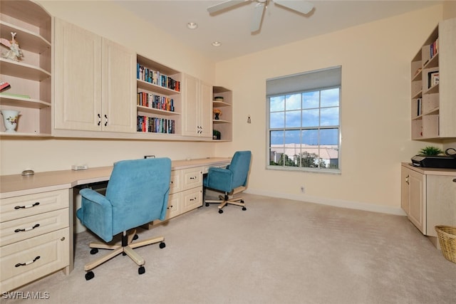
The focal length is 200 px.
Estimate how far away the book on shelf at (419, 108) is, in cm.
275.4
